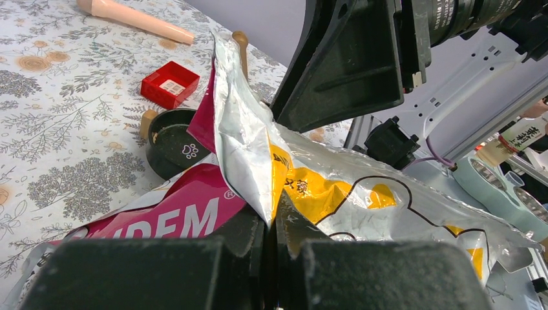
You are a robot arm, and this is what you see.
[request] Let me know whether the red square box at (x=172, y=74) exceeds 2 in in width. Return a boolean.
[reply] True
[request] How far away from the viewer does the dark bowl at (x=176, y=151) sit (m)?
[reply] ~0.414 m.
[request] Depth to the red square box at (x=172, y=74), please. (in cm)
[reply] ~55.2 cm.
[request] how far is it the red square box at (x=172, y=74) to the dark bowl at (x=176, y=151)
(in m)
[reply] ~0.217 m.
